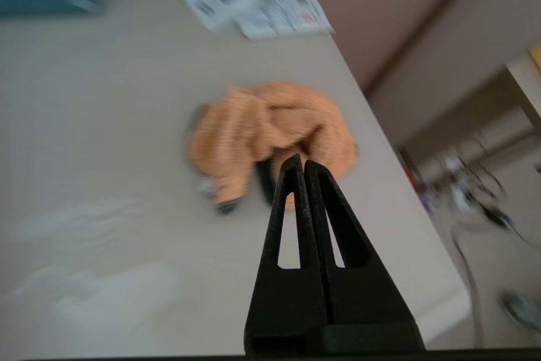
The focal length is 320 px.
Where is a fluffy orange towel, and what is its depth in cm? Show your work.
Pixel: (273, 122)
Opposite edges: (189, 156), (342, 118)
Size in the image = sqrt((342 - 189)^2 + (156 - 118)^2) = 158 px
True size: about 14.9 cm
Depth = focal length * true size / size in the image = 320 * 14.9 / 158 = 30.2 cm
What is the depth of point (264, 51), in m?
0.380
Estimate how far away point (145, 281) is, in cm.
25.9
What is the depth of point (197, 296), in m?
0.265
